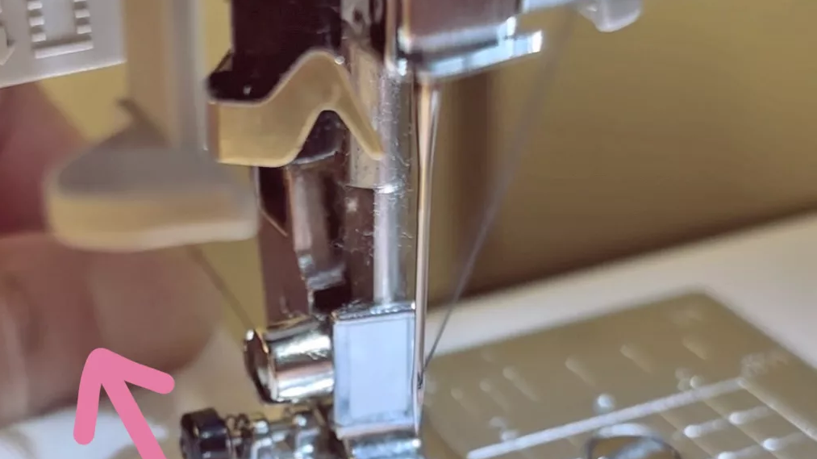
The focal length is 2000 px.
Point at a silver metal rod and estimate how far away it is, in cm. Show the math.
Position in the image: (422, 224)
Endpoints: (418, 429), (425, 79)
Span in the image = sqrt((425 - 418)^2 + (429 - 79)^2) = 350 px
True span ≈ 2.2 cm
Depth = focal length * true span / span in the image = 2000 * 2.2 / 350 = 12.6 cm
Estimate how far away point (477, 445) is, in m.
0.163
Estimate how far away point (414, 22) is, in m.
0.119
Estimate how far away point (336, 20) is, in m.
0.124
